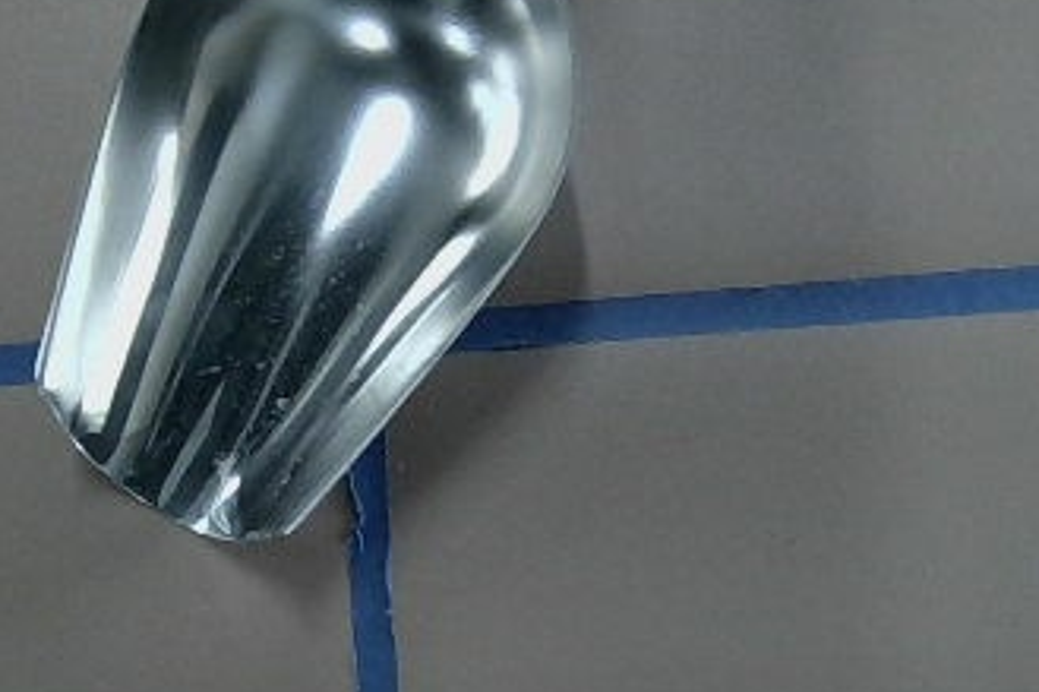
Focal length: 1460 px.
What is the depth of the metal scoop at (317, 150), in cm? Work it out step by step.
Actual size ≈ 9.6 cm
Edges: (114, 89), (540, 217)
Size in pixels = √((540 - 114)² + (217 - 89)²) = 445 px
Depth = focal length × actual size / size in pixels = 1460 × 9.6 / 445 = 31.5 cm
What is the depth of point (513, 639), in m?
0.337
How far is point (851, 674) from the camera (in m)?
0.328
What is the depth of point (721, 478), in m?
0.333
